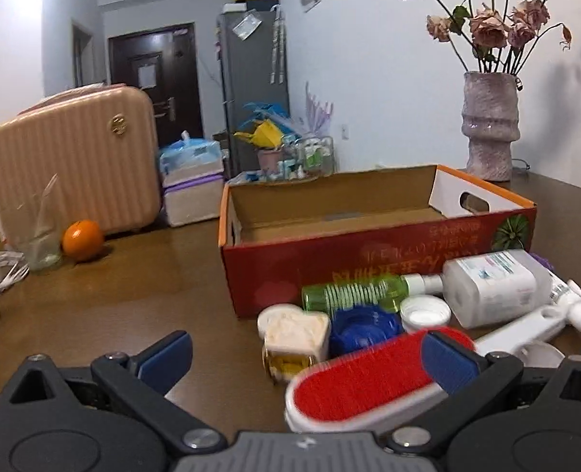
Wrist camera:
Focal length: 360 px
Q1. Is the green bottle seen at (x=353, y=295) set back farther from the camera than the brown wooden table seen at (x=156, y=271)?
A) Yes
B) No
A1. B

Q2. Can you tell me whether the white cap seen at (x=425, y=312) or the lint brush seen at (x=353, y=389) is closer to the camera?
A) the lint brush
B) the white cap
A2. A

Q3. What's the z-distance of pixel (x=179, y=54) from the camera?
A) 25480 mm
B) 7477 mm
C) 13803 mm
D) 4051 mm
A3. D

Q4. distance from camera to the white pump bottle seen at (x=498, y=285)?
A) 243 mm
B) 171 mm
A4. A

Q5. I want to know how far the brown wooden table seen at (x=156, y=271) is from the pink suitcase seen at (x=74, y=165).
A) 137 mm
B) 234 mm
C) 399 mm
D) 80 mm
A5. B

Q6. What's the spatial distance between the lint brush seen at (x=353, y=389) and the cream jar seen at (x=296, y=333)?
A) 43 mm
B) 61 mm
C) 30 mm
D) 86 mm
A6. B

